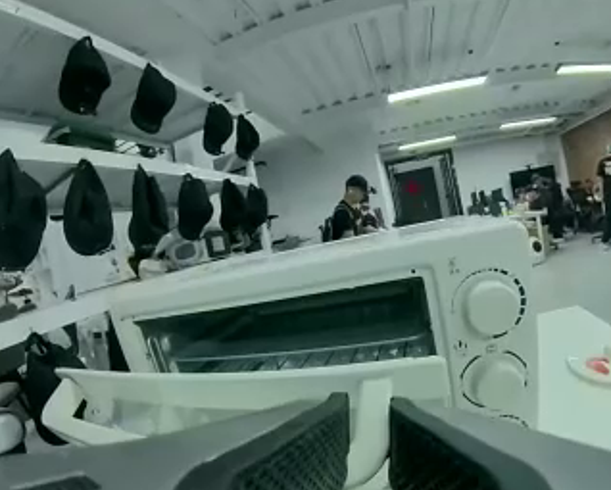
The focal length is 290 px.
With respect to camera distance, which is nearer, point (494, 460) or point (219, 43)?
point (494, 460)

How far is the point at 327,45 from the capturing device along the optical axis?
2618 mm

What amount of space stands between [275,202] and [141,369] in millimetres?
4658

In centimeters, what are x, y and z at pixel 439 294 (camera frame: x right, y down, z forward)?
(9.2, 3.5, 18.6)

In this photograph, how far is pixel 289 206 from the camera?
4844 mm

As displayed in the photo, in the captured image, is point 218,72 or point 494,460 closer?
point 494,460

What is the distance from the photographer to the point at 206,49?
234.2 cm

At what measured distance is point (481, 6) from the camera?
1949 mm

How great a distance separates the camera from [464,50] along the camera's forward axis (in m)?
2.730

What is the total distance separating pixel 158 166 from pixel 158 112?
202mm

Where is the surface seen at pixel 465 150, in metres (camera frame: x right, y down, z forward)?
(2.612, -1.618, 4.229)

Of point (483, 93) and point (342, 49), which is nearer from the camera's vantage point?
point (342, 49)

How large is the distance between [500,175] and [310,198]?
322.6cm

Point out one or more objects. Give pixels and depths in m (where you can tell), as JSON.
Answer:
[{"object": "small dish", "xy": [608, 364], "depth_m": 0.272}, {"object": "white door handle", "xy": [252, 387]}]

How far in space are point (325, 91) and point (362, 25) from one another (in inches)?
50.84

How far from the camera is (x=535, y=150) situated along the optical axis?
3.809 metres

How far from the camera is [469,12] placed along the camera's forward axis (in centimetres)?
205.3

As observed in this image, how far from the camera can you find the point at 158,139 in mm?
1743
